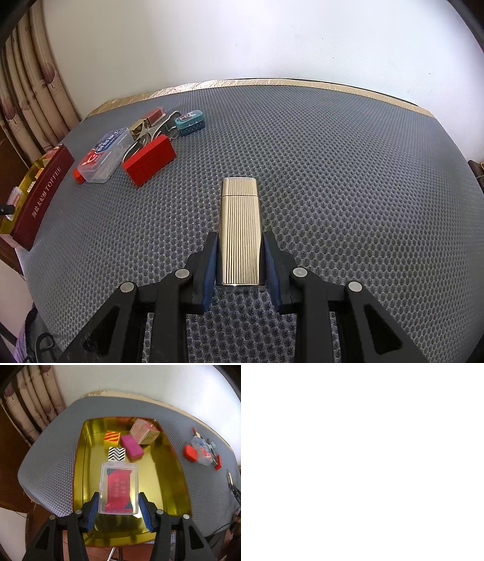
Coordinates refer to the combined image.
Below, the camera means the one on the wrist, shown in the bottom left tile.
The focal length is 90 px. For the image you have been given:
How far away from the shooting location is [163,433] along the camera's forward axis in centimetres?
17.5

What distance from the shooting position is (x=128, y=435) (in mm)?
203

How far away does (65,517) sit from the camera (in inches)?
2.67

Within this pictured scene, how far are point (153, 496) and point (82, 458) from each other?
0.503 ft

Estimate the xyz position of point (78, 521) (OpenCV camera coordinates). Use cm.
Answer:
(-3.5, 4.5, 6.4)

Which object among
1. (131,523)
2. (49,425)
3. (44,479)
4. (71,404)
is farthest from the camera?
(71,404)

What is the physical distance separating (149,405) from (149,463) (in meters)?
0.304

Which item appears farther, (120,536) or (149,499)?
(149,499)

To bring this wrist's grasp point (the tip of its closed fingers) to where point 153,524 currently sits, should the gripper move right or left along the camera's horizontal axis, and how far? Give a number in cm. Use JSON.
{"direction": "right", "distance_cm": 2.9}

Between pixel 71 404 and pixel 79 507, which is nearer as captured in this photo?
pixel 79 507

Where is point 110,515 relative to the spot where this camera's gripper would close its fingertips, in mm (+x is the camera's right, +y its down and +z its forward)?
(-15, 48, 16)

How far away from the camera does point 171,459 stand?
0.161 metres

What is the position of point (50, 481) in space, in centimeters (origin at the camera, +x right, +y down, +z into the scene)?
(-16.2, 3.2, 17.4)

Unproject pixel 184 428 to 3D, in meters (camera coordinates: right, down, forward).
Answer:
(0.251, -0.155, 0.267)

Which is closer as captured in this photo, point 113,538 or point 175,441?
point 113,538

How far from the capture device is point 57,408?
0.474 m

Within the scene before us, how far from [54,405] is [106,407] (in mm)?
511

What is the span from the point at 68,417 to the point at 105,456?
0.846 feet

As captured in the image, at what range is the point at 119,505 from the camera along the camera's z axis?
106mm

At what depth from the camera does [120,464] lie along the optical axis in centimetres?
12.4

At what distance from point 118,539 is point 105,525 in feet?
0.124

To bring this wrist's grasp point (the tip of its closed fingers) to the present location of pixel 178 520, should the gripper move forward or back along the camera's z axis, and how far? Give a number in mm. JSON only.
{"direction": "back", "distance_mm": 68}

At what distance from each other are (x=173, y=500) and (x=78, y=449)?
198mm

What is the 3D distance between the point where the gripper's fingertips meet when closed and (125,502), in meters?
0.026

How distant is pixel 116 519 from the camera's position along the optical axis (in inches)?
5.66

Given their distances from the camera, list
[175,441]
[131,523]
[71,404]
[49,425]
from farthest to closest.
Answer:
[71,404] → [49,425] → [175,441] → [131,523]

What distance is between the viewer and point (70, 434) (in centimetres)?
23.7
